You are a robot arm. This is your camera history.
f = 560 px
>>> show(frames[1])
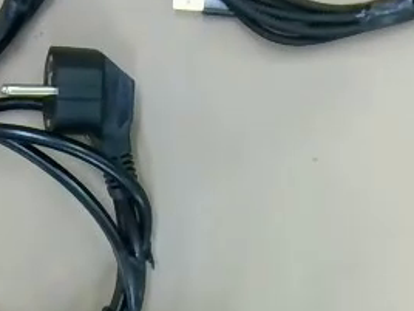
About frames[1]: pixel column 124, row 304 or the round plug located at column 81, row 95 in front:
the round plug located at column 81, row 95
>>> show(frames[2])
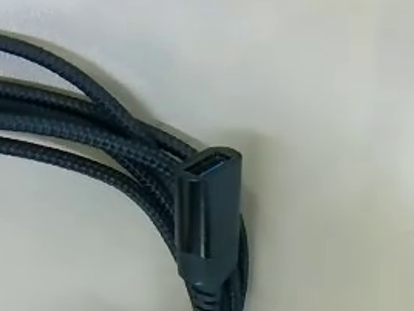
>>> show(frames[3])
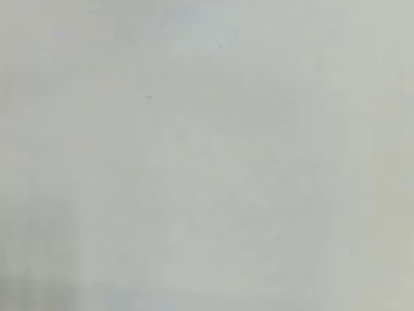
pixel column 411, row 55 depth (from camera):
32 centimetres
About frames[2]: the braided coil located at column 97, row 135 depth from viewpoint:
14 centimetres
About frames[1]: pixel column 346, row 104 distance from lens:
25 centimetres
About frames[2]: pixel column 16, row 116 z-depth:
14 centimetres
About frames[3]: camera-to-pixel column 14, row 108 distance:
32 centimetres
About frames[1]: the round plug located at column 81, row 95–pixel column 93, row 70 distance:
1 centimetre
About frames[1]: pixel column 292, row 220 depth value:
26 centimetres
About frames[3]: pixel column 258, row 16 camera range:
32 centimetres
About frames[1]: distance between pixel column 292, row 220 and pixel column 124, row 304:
9 centimetres
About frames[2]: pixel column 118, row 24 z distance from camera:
14 centimetres
